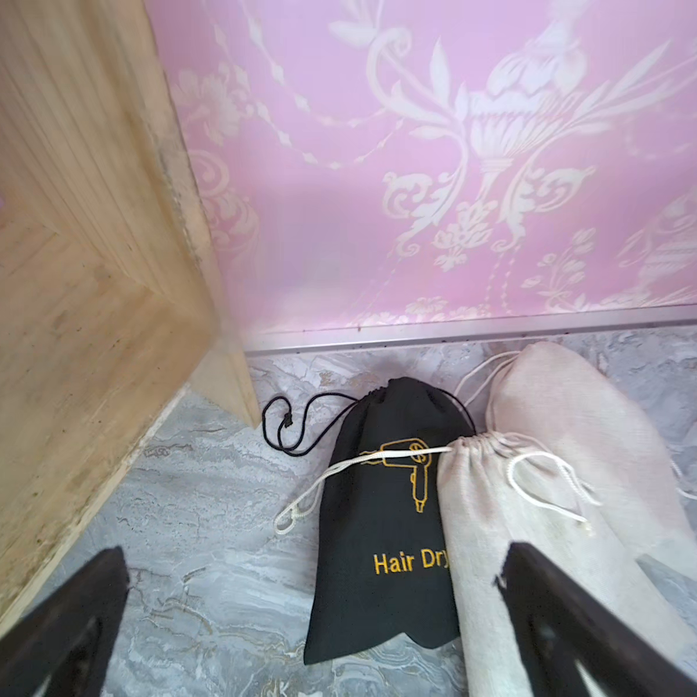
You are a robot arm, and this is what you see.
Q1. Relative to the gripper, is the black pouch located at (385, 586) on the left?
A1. nope

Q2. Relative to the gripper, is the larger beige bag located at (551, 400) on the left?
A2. nope

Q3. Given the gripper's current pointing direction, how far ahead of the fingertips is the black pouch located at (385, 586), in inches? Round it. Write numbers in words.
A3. five inches

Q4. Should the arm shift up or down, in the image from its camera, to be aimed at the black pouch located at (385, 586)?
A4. down

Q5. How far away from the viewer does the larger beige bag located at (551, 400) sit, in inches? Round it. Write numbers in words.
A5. sixteen inches

